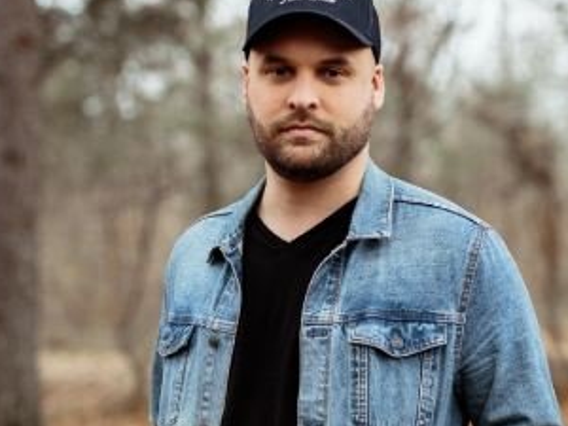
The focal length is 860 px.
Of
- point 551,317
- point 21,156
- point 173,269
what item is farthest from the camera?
point 551,317

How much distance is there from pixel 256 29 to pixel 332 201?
18.3 inches

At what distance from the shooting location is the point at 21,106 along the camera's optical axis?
8316 mm

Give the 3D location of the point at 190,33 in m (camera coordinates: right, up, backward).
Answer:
(-1.36, 2.62, -12.52)

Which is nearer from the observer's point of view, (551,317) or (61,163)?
(551,317)

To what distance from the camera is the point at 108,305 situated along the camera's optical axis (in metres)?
17.5

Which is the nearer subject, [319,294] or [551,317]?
[319,294]

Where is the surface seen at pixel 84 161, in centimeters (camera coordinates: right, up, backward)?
(-342, 88, -1484)

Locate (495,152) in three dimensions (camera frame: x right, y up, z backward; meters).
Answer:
(3.64, 1.05, -14.67)

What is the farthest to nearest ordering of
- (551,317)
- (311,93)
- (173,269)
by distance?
1. (551,317)
2. (173,269)
3. (311,93)

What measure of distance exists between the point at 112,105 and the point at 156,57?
3.96ft

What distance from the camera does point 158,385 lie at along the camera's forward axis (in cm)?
249

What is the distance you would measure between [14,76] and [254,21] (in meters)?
6.72

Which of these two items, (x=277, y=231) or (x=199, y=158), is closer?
(x=277, y=231)

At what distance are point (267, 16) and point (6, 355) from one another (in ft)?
23.2

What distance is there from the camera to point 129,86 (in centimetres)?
1309

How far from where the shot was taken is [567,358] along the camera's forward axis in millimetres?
11991

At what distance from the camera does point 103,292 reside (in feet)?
60.6

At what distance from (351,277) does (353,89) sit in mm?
452

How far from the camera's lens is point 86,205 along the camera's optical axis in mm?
17902

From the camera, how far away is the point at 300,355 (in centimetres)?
202

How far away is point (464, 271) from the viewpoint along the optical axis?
198 cm

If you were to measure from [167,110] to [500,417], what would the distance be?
36.7 feet
